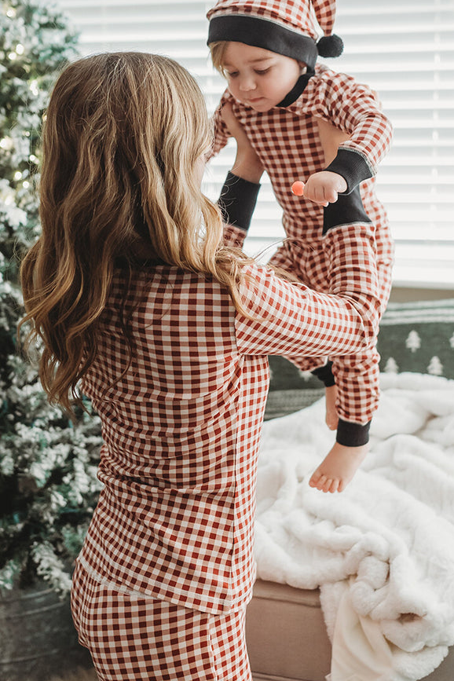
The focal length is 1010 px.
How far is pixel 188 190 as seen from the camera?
1.26 metres

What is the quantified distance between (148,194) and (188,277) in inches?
5.1

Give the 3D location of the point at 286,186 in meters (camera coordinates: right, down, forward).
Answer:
(0.09, -0.23, 1.50)

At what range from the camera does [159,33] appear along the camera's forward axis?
274cm

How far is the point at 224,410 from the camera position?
139 centimetres

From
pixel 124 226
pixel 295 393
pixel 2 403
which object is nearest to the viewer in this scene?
pixel 124 226

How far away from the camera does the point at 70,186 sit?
1.27m

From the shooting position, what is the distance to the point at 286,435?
86.8 inches

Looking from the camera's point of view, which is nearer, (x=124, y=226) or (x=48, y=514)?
(x=124, y=226)

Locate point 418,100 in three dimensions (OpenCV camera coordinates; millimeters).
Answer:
(480, -601, 2517)

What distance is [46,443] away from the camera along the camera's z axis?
2.08 m

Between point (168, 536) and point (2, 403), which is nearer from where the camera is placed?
point (168, 536)

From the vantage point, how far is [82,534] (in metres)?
2.17

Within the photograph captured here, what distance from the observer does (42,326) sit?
4.50 feet

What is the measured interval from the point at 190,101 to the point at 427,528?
871 mm

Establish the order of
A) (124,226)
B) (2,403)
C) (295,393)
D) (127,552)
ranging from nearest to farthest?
(124,226) < (127,552) < (2,403) < (295,393)

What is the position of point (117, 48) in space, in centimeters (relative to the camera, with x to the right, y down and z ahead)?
(-31, -83, 284)

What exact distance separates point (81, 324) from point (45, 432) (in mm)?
839

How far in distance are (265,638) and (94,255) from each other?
0.83 metres

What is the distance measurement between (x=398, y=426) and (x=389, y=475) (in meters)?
0.19

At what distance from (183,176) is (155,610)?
2.03 feet

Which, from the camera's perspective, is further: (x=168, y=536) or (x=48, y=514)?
(x=48, y=514)

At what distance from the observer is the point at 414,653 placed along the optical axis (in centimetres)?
162
